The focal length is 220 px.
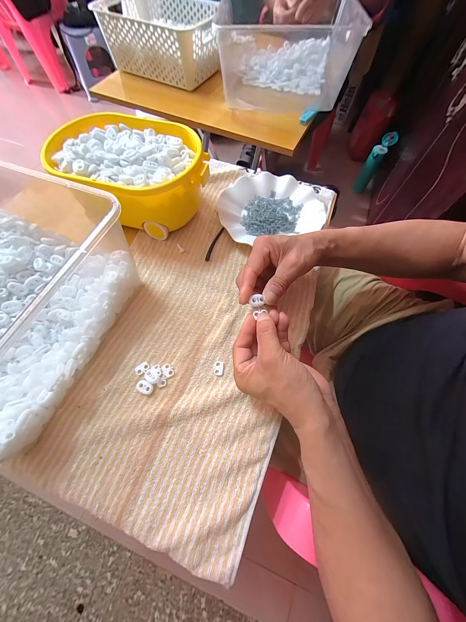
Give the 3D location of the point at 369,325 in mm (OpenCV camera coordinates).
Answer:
(243, 26, 391)

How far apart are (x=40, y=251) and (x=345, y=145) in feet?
6.160

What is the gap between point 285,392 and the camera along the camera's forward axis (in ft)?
0.687

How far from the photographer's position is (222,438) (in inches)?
10.54

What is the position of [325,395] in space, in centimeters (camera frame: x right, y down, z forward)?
(9.5, 8.6, 22.5)

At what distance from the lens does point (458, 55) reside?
0.710 metres

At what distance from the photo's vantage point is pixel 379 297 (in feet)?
1.318

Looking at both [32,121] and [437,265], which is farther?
[32,121]

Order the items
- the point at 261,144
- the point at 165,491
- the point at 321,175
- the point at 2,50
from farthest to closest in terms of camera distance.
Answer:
the point at 2,50
the point at 321,175
the point at 261,144
the point at 165,491

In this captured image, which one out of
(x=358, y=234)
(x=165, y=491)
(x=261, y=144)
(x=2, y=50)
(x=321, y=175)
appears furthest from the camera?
(x=2, y=50)

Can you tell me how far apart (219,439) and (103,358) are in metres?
0.191

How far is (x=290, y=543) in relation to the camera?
0.235 m

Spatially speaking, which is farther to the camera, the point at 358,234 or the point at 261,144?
the point at 261,144

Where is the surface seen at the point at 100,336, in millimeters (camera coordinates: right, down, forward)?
(-177, 33, 293)

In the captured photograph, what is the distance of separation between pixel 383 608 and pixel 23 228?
0.568m

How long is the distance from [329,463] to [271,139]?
634 millimetres

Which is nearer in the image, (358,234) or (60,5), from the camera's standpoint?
(358,234)

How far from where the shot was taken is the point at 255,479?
0.251 m

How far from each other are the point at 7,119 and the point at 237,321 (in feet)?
7.704

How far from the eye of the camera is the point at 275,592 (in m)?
0.564

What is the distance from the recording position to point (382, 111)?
1.213 m

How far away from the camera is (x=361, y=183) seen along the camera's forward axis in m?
1.159

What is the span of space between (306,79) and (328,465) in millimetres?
882
